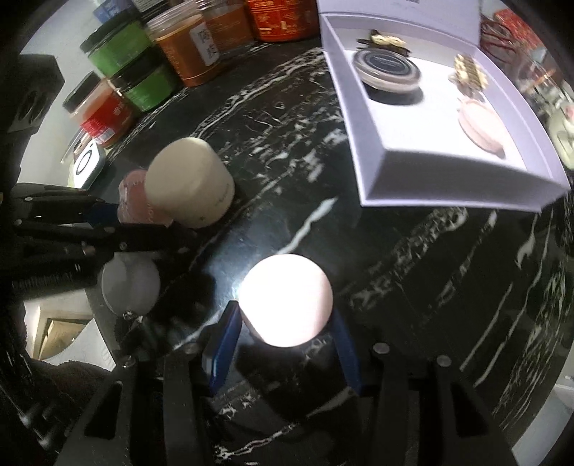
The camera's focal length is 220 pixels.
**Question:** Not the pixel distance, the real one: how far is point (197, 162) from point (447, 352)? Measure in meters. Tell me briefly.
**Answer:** Somewhere around 0.205 metres.

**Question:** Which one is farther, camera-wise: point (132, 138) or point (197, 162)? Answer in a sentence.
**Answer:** Point (132, 138) is deeper.

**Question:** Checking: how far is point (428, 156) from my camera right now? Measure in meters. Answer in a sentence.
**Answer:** The depth is 0.085 metres.

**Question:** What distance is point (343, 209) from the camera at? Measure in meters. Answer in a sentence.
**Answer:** Point (343, 209) sits about 0.144 metres away.

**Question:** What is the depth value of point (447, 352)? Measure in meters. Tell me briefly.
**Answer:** Somewhere near 0.109 metres.

